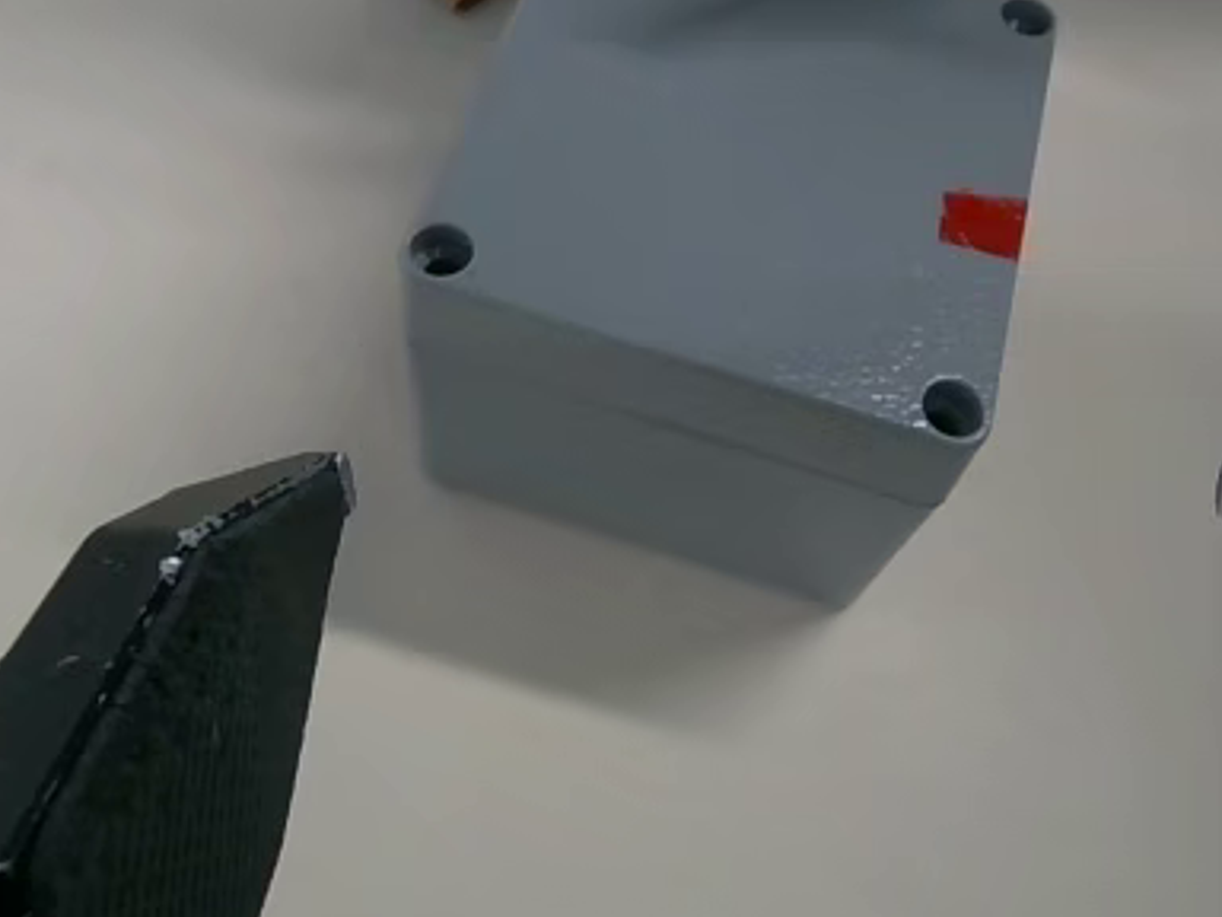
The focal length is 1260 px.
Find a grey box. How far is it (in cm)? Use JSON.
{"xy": [708, 310], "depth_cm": 14.7}
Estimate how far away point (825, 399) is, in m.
0.143
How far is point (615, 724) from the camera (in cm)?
18.3
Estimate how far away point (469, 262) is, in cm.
14.9
